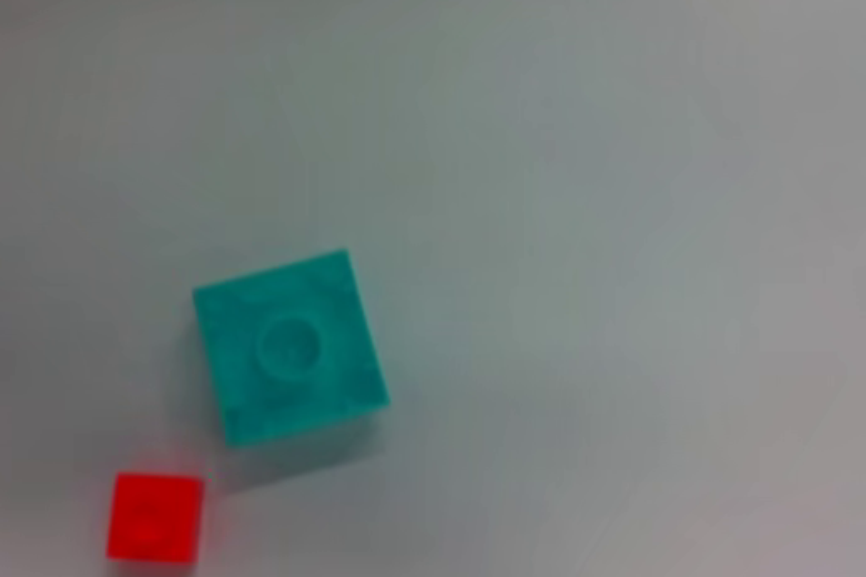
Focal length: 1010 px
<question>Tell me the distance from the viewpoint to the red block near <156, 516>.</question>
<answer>That's 20.0 centimeters.</answer>
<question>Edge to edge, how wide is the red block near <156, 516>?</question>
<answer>Just about 1.8 centimeters.</answer>
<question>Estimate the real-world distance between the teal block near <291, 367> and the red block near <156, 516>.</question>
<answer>They're about 3.9 centimeters apart.</answer>
